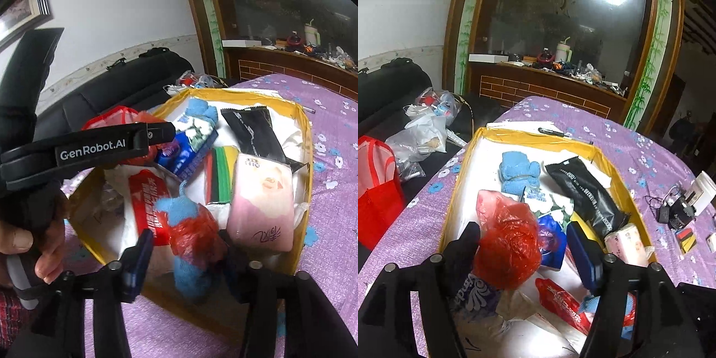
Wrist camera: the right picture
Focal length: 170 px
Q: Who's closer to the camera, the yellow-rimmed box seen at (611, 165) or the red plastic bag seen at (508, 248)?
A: the red plastic bag
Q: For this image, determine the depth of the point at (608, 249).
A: 16.3cm
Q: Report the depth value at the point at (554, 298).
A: 10.1cm
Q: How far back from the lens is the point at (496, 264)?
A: 9.1cm
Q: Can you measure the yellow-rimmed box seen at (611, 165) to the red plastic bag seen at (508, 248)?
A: 24.4cm
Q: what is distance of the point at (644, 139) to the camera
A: 62.5cm
